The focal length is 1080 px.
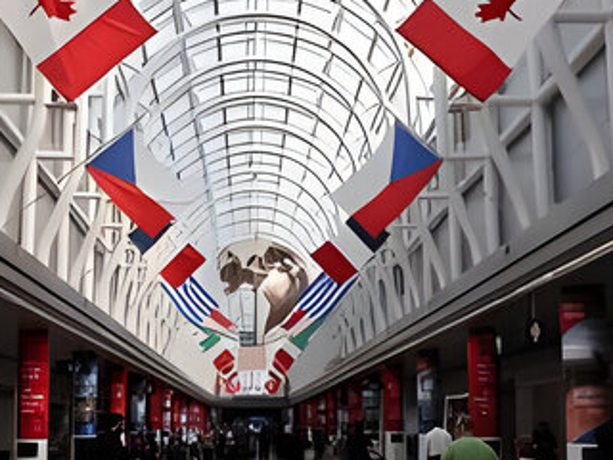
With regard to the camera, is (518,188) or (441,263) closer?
(518,188)

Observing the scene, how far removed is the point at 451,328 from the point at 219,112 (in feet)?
99.0

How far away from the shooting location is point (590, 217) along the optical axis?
501 inches

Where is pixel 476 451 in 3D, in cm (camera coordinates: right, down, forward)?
(156, 204, 998)

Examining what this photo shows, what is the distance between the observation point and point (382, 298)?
160ft

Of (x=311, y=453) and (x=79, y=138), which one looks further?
(x=311, y=453)

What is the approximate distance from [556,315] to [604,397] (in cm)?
629

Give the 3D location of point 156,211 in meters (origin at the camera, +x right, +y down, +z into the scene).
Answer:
(-2.51, -0.30, 17.93)

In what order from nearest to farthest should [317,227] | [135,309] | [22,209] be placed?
[22,209]
[135,309]
[317,227]

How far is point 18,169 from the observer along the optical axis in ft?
55.1

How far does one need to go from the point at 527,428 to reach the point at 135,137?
15.9 m

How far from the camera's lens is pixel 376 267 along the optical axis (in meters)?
44.4

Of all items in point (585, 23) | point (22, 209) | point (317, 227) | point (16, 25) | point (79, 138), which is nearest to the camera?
point (16, 25)

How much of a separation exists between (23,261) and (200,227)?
150ft

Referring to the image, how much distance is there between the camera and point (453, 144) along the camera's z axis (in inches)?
1078

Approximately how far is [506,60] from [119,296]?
25.6 metres

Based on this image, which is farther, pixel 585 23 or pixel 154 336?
pixel 154 336

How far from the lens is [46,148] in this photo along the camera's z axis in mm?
24718

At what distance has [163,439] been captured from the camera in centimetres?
4129

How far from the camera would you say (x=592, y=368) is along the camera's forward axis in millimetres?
15527

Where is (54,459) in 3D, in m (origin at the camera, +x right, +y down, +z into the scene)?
(-11.26, 10.23, 47.82)

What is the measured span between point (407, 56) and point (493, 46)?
18320mm

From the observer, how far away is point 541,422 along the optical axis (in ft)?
90.3
